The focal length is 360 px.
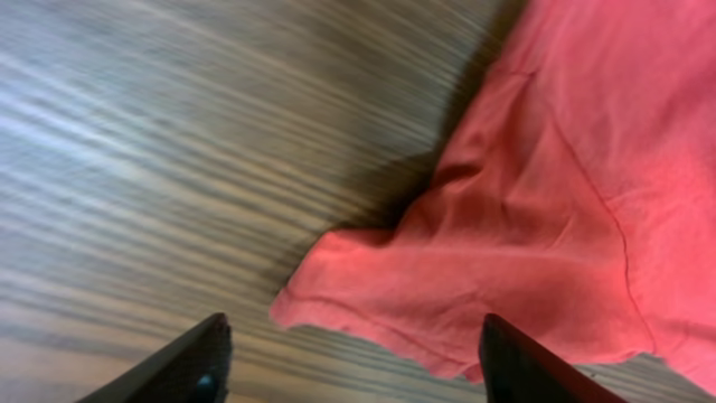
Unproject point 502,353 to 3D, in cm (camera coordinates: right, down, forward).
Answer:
(3.2, 3.4, 8.1)

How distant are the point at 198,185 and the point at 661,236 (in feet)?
0.676

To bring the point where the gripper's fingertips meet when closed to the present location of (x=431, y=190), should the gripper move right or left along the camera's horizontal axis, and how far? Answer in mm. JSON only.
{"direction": "right", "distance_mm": 29}

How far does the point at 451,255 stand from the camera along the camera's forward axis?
155 millimetres

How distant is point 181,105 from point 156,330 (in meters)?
0.107

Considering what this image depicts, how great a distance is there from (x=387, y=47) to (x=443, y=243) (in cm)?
7.8

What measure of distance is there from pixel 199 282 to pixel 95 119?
0.073 m

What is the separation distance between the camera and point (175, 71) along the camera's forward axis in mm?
105

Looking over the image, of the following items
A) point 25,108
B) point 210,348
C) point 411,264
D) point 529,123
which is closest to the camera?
point 210,348

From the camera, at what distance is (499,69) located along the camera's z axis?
0.389 feet

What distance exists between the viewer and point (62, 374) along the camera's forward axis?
6.60 inches

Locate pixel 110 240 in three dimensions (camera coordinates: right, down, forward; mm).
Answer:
(-91, 14, 132)

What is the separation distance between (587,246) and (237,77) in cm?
16.1

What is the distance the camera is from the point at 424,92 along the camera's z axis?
120 millimetres

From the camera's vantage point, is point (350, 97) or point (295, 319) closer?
point (350, 97)

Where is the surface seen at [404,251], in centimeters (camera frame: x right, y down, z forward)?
(1.9, 2.0, 15.0)

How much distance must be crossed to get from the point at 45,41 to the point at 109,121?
0.024 metres

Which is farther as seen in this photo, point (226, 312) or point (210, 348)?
point (226, 312)

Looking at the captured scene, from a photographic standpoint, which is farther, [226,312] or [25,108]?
[226,312]

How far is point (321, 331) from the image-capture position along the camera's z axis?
0.178 metres

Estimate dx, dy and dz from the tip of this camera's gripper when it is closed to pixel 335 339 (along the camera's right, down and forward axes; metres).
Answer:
(-0.011, 0.035, 0.088)

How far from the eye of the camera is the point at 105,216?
127 mm

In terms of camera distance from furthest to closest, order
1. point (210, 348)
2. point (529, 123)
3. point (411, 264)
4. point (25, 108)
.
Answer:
1. point (411, 264)
2. point (529, 123)
3. point (25, 108)
4. point (210, 348)

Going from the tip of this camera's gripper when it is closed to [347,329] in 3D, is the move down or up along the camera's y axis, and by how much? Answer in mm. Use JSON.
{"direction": "down", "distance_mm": 28}

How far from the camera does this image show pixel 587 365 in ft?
0.772

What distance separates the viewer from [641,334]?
20.6cm

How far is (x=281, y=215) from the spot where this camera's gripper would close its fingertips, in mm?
58
